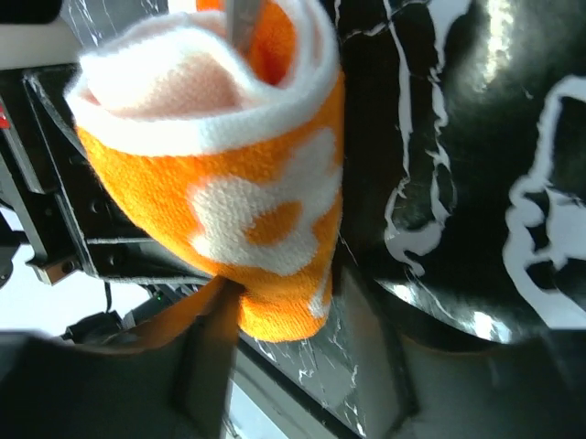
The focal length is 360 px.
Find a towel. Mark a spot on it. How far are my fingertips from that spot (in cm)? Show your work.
Where the fingertips would meet: at (292, 270), depth ≈ 14.9 cm
Towel: at (212, 142), depth ≈ 8.3 cm
Ahead = object depth - fingertip depth = 8.3 - 14.9 = -6.6 cm
Right of the fingertips ≈ -1.8 cm
Down from the fingertips ≈ -3.8 cm
Total distance = √(ahead² + right² + down²) = √((-6.6)² + (-1.8)² + (-3.8)²) = 7.8 cm
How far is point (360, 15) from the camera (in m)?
0.091
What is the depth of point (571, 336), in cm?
3.4
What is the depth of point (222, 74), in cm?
8.1
